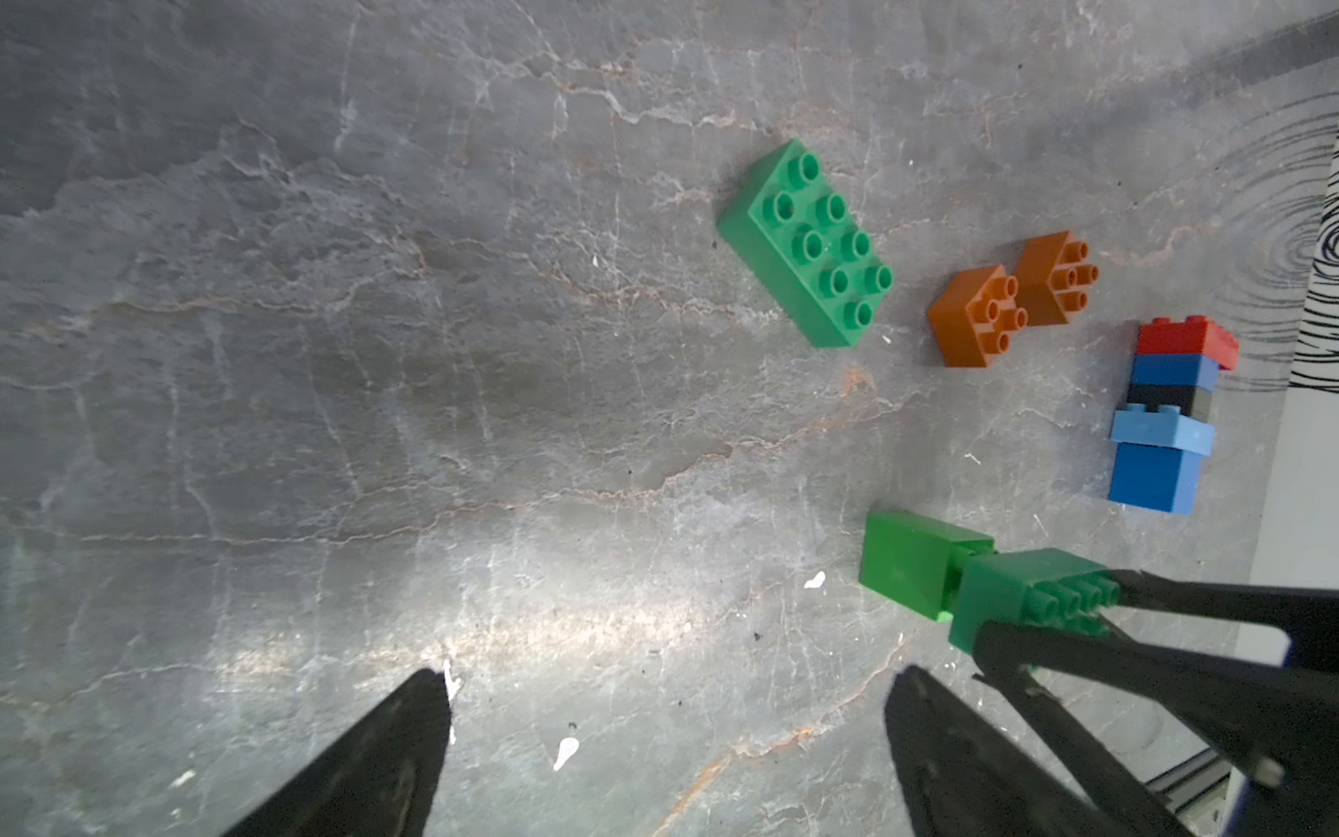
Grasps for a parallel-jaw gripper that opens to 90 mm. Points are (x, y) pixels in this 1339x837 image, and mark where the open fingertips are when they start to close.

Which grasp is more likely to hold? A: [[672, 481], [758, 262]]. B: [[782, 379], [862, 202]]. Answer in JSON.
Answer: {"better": "B", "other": "finger_hits_object"}

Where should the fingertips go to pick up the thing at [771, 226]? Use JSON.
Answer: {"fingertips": [[755, 355], [840, 162]]}

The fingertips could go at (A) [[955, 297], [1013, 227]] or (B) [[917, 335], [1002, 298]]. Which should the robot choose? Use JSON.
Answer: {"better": "B", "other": "finger_hits_object"}

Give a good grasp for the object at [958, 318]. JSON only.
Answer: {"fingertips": [[938, 258], [985, 374]]}

